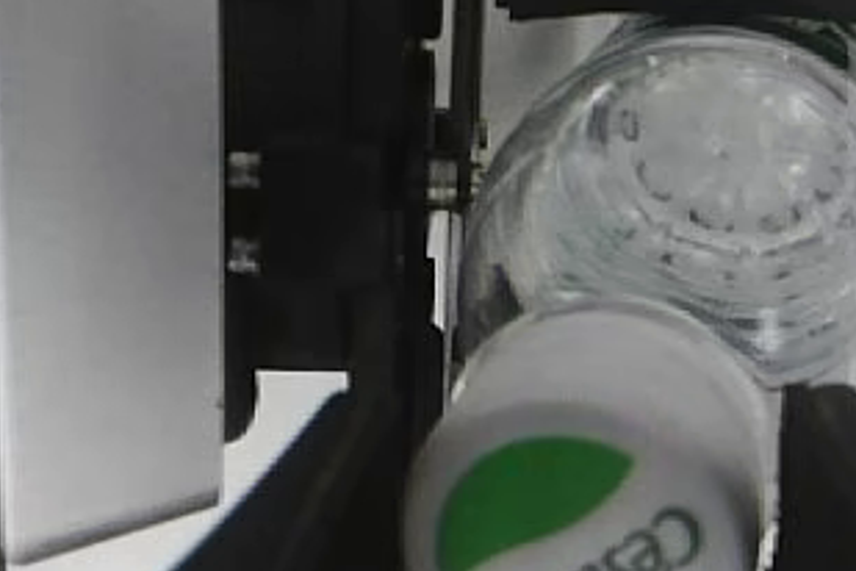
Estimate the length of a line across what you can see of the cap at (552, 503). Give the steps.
True size ~ 3.0 cm
Opposite edges: (411, 483), (765, 534)
Apparent size = sqrt((765 - 411)**2 + (534 - 483)**2) = 358 px
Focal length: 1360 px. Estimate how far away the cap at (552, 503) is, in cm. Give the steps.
Depth = focal length * true size / apparent size = 1360 * 3.0 / 358 = 11.4 cm
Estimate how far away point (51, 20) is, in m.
0.12
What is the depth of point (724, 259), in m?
0.18
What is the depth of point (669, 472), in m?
0.11
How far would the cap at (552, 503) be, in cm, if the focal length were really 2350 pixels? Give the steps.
Depth = focal length * true size / apparent size = 2350 * 3.0 / 358 = 19.7 cm
